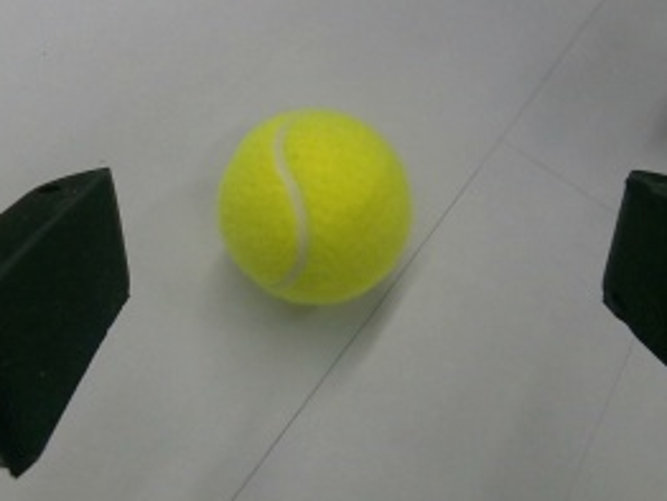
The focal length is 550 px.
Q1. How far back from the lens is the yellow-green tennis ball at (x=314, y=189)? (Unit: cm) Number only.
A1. 16.2

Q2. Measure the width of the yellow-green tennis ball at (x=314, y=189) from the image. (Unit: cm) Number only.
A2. 6.1

